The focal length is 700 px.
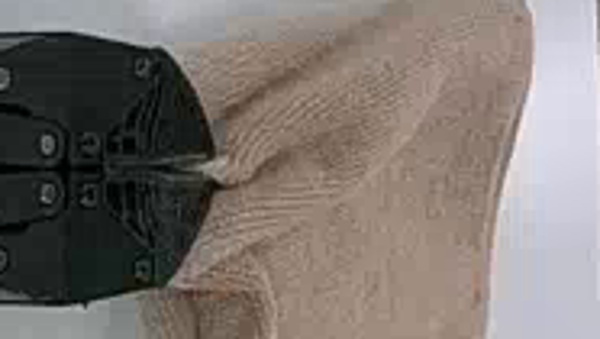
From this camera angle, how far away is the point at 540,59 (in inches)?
16.60

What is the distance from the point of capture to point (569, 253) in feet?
1.595

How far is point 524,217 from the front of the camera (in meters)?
0.423

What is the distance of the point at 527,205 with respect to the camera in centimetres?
42.7
